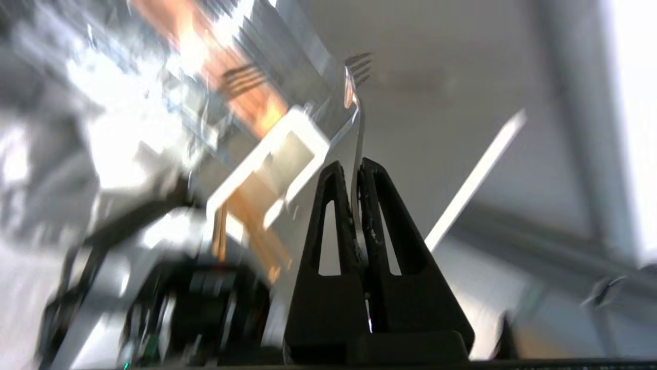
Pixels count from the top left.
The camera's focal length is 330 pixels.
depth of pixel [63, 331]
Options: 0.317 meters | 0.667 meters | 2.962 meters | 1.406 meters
0.667 meters

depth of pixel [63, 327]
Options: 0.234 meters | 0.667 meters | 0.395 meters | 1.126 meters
0.667 meters

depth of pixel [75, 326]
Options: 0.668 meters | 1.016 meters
0.668 meters

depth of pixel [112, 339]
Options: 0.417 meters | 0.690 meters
0.690 meters

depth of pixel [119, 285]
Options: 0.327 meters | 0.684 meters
0.684 meters

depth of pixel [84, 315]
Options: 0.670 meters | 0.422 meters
0.670 meters

